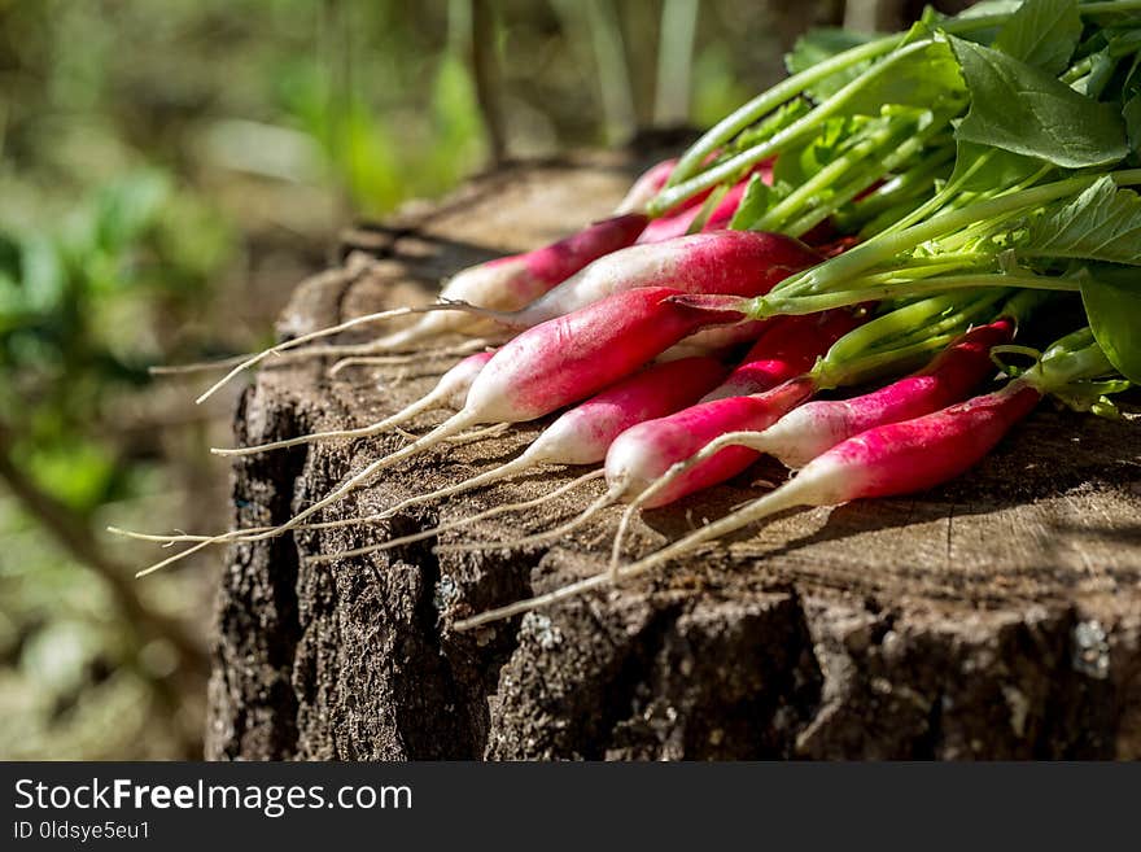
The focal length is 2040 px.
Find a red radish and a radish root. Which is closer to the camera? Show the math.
Red radish: pixel (624, 272), depth ≈ 44.4 cm
Radish root: pixel (656, 558), depth ≈ 36.9 cm
Depths: 36.9 < 44.4
Closer: radish root
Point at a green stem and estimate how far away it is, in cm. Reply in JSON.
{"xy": [807, 82], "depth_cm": 46.3}
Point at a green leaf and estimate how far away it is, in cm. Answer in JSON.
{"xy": [1035, 113], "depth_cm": 41.7}
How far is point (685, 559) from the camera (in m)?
0.381
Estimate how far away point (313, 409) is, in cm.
45.1
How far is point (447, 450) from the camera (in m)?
0.427
